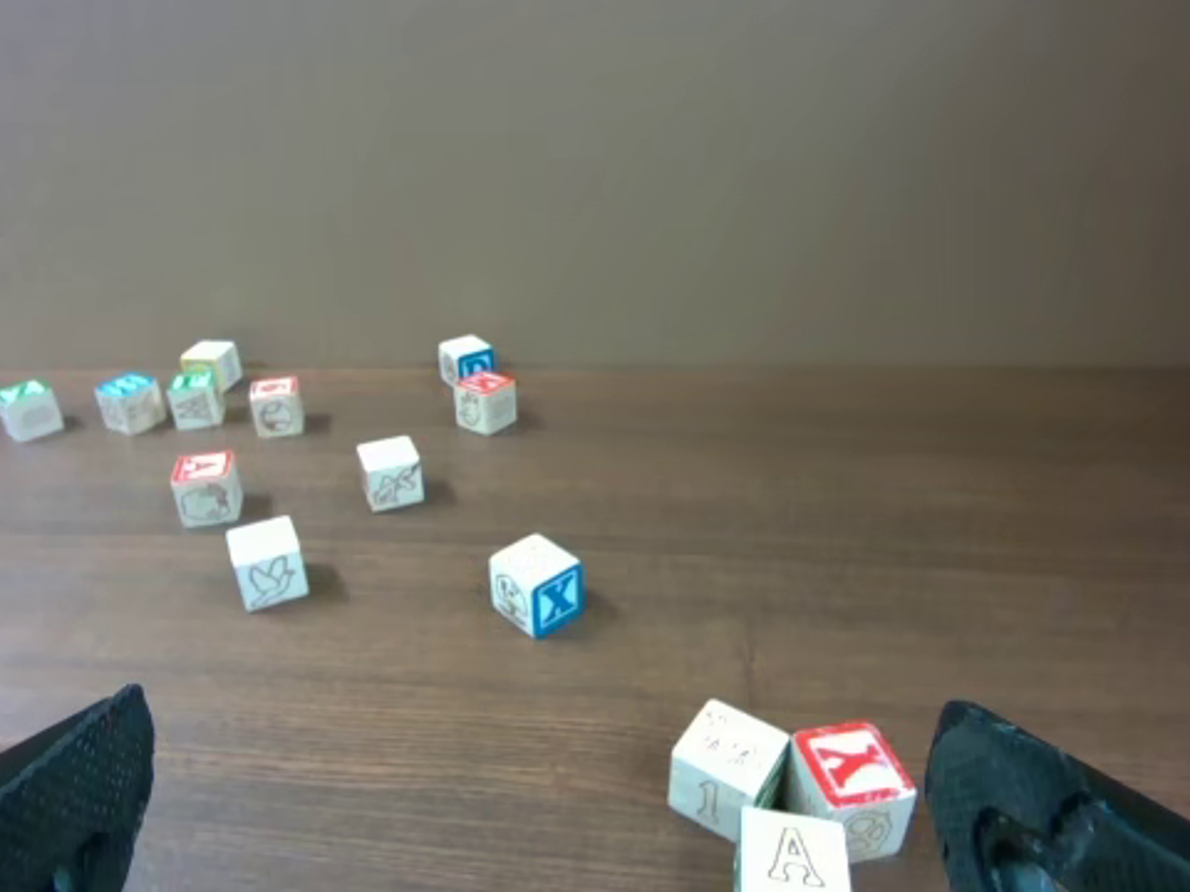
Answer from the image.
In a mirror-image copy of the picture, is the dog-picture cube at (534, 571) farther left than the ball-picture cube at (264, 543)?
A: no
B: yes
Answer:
B
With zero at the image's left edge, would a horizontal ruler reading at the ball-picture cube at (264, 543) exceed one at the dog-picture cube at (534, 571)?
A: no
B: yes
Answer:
A
